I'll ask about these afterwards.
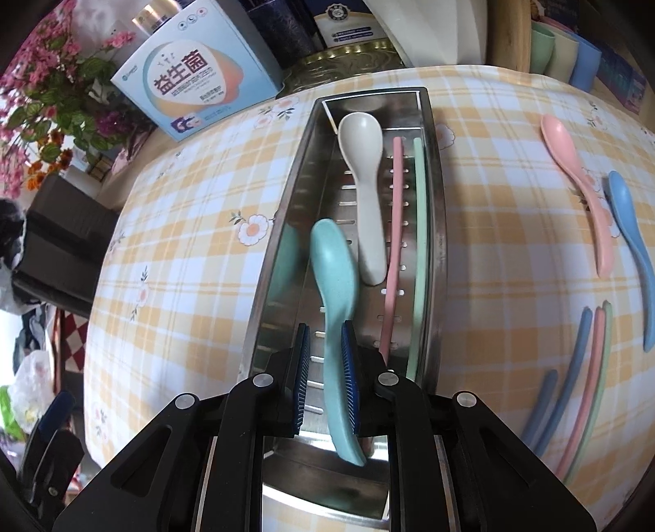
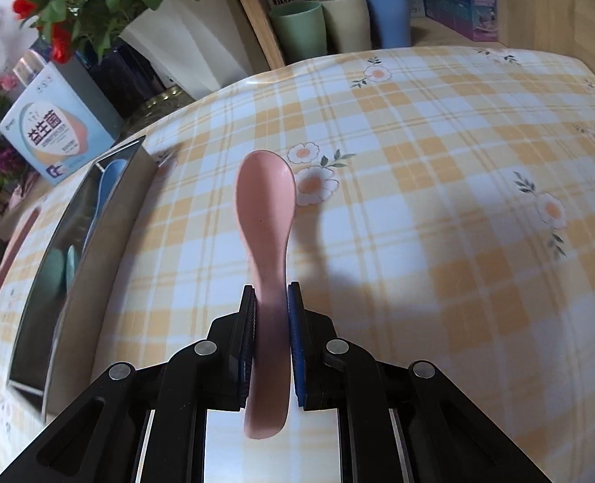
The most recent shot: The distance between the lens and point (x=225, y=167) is 23.6 centimetres.
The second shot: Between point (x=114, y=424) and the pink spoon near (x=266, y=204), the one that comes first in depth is point (x=114, y=424).
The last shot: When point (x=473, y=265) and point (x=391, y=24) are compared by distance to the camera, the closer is point (x=473, y=265).
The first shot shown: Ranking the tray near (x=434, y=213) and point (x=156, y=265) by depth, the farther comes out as point (x=156, y=265).
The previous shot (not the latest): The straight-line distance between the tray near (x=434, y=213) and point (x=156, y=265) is 28.2 centimetres.
